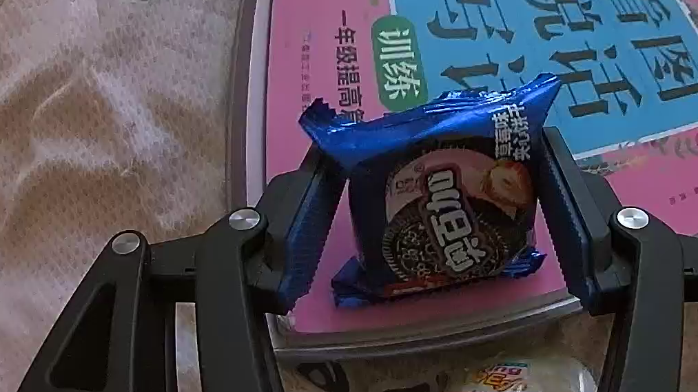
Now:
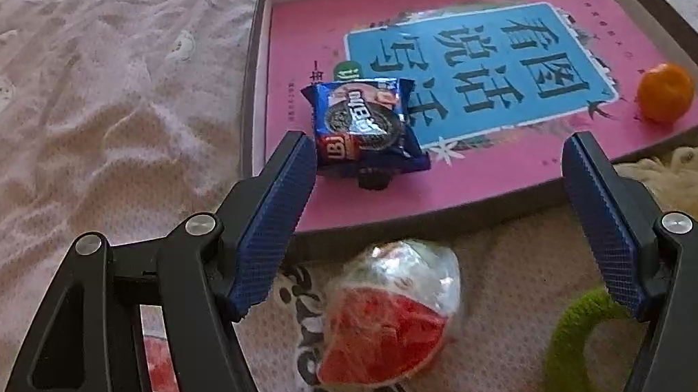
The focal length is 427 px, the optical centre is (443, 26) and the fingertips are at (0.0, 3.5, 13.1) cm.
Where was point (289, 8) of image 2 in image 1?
out of view
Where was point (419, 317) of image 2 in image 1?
out of view
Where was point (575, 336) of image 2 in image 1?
out of view
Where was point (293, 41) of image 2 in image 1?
out of view
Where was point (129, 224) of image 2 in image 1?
[70, 259]
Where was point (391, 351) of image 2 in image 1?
out of view
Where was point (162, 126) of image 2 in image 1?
[108, 109]
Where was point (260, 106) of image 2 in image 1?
[257, 81]
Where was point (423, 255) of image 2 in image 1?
out of view
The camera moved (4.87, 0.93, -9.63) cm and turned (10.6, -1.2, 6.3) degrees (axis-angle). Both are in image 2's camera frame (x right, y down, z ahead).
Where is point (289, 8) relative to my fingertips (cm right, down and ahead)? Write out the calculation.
Match in image 1: out of view, so can't triangulate
Depth by eye: about 33.1 cm
Right of the camera: about -12.5 cm
Down from the camera: about -1.5 cm
From the fingertips = (right, down, depth) - fingertips = (-12.5, -1.5, 33.1) - (0.0, 3.5, 13.1) = (-12.5, -5.0, 20.0) cm
Between the fingers? no
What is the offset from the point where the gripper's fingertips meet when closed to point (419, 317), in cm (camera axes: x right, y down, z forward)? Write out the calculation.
Match in image 1: out of view, so can't triangulate
Depth by eye: about 12.3 cm
Right of the camera: about -0.8 cm
Down from the camera: about 10.1 cm
From the fingertips = (right, down, depth) - fingertips = (-0.8, 10.1, 12.3) - (0.0, 3.5, 13.1) = (-0.8, 6.6, -0.8) cm
Between the fingers? no
